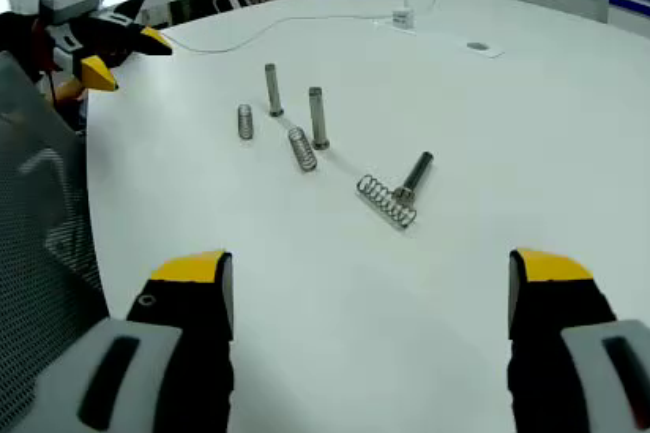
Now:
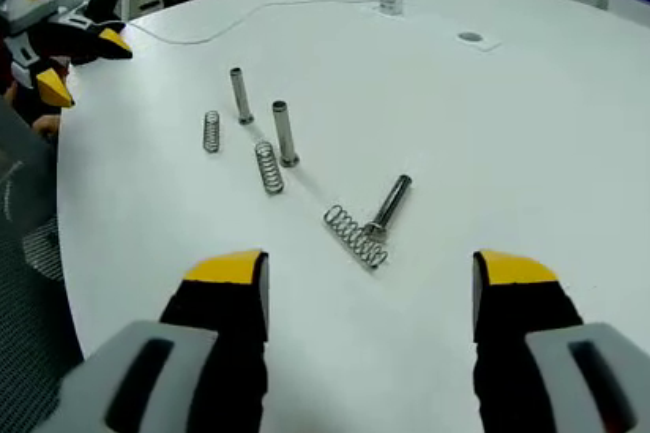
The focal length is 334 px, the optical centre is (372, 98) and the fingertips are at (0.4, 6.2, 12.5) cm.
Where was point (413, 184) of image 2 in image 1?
[434, 162]
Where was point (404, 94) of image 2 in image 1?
[421, 92]
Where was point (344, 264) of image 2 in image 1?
[375, 225]
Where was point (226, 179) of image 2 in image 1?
[259, 162]
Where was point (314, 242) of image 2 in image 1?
[345, 209]
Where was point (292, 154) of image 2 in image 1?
[323, 138]
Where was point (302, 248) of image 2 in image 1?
[332, 216]
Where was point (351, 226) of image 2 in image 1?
[381, 192]
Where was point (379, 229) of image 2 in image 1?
[408, 193]
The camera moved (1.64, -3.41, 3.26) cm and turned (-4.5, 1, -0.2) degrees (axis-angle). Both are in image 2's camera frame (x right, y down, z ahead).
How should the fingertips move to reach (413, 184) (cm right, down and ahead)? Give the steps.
Same point in image 1: (434, 162)
Lens distortion: small
Without the rotation = (434, 162) rotated by (4.5, -1, 0.2) degrees = (427, 135)
Shift in y = 135 - 184 = -49 px
Pixels from centre = 135 - 98 = 37 px
Depth = (focal length · move down - pixels from centre · move ahead) / shift = (334 · (-3.41) - 37 · 3.26) / (-49) = (-1138.94 - 120.62) / (-49) = -1259.56 / (-49) = 25.7 cm
Right of the camera ≈ 3.3 cm
Down from the camera ≈ 6.8 cm
Offset = (right, down, depth) - fingertips = (3.3, 6.8, 25.7) - (0.4, 6.2, 12.5) = (2.9, 0.6, 13.2) cm
Between the fingers? no
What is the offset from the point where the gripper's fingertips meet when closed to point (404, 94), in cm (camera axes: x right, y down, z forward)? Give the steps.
Same point in image 1: (421, 92)
Lens distortion: small
Without the rotation = (421, 92) rotated by (4.5, -1, 0.2) degrees = (415, 66)
Shift in y = 66 - 94 = -28 px
Pixels from centre = 66 - 98 = -32 px
Depth = (focal length · move down - pixels from centre · move ahead) / shift = (334 · (-3.41) - (-32) · 3.26) / (-28) = (-1138.94 - (-104.32)) / (-28) = -1034.62 / (-28) = 37.0 cm
Right of the camera = (x - centre x) · depth / focal length = (404 - 372) · 37.0 / 334 = 3.5 cm
Down from the camera = (y - centre y) · depth / focal length = (94 - 98) · 37.0 / 334 = -0.4 cm
Offset = (right, down, depth) - fingertips = (3.5, -0.4, 37.0) - (0.4, 6.2, 12.5) = (3.1, -6.6, 24.5) cm
Between the fingers? no
